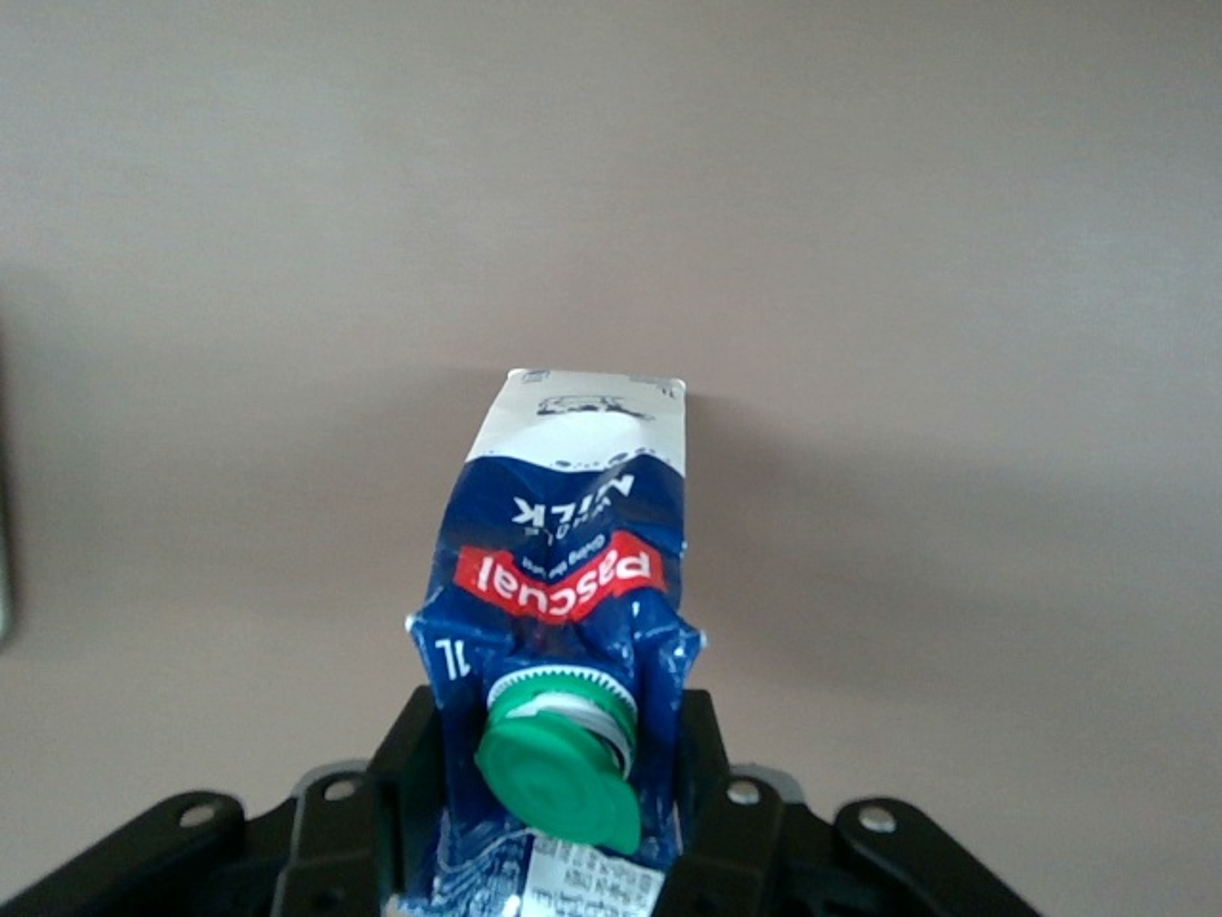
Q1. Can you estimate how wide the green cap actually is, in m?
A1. Best guess: 0.030 m.

